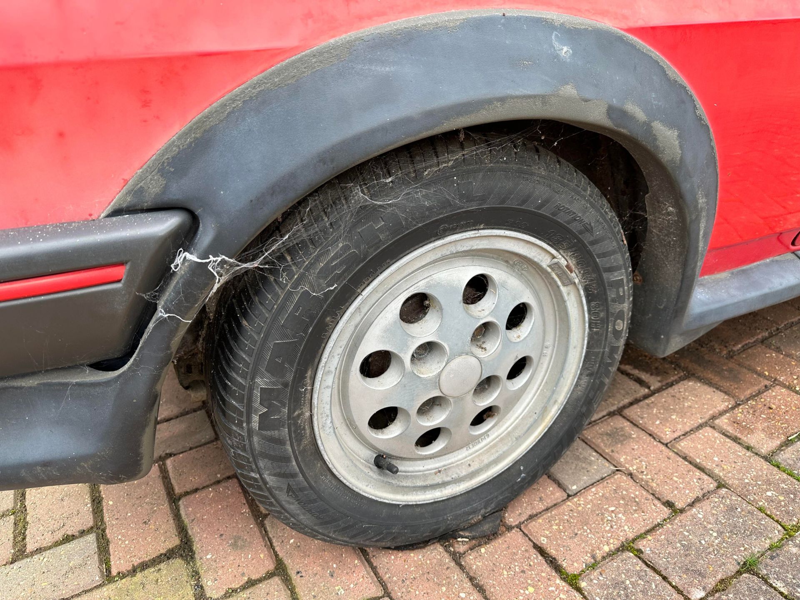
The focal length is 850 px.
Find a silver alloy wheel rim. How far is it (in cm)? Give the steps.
Location: (449, 366)
Opposite edges: (336, 474), (561, 256)
Apparent size = sqrt((561 - 336)^2 + (474 - 256)^2) = 313 px
Physical size: about 34.1 cm
Distance from the camera = focal length * physical size / apparent size = 850 * 34.1 / 313 = 92.6 cm
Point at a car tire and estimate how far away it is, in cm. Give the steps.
Location: (381, 305)
Opposite edges: (247, 487), (593, 186)
Apparent size = sqrt((593 - 247)^2 + (487 - 186)^2) = 459 px
Physical size: about 47.5 cm
Distance from the camera = focal length * physical size / apparent size = 850 * 47.5 / 459 = 88.0 cm
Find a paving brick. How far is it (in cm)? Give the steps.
Location: (596, 522)
Opposite edges: (537, 543), (653, 498)
Apparent size = sqrt((653 - 537)^2 + (543 - 498)^2) = 124 px
Physical size: about 15.0 cm
Distance from the camera = focal length * physical size / apparent size = 850 * 15.0 / 124 = 102.8 cm
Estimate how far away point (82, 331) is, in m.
0.723
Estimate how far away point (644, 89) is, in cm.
81.8
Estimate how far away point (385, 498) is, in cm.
94.6
